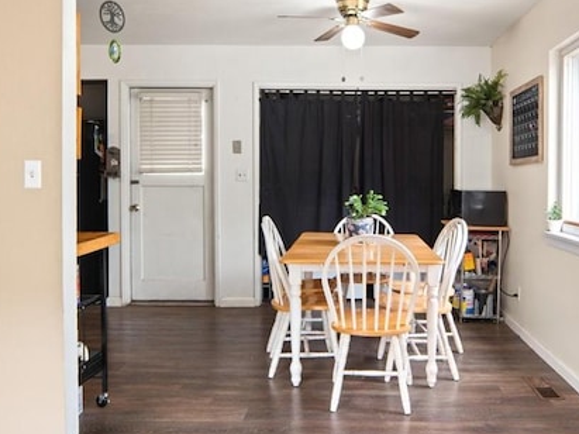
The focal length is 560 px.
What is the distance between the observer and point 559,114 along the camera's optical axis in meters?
3.32

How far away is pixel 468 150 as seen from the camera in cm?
486

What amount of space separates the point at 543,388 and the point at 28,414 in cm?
248

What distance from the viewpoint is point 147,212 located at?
5256 mm

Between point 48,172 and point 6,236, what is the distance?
0.30 meters

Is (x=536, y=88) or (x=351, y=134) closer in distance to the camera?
(x=536, y=88)

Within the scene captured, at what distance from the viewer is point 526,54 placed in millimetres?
3825

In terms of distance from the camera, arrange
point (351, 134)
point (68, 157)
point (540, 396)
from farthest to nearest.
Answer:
point (351, 134)
point (540, 396)
point (68, 157)

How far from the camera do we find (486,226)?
14.0ft

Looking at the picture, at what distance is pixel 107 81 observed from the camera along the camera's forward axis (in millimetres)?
5081

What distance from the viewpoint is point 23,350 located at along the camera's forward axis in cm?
231

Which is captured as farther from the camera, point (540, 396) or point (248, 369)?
point (248, 369)

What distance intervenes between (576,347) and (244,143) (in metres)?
3.16

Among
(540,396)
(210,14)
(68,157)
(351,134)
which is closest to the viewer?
(68,157)

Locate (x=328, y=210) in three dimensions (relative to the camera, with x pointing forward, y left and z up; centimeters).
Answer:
(505, -36, 6)

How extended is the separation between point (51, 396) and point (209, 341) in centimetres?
176

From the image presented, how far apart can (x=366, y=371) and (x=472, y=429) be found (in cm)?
74

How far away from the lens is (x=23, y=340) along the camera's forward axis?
231cm

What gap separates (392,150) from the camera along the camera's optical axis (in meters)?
4.97

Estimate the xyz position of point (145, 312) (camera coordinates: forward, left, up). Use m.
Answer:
(4.95, 1.22, -0.81)

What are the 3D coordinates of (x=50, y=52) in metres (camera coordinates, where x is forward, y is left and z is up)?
(2.24, 0.92, 0.64)

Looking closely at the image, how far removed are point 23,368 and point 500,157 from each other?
3.75m
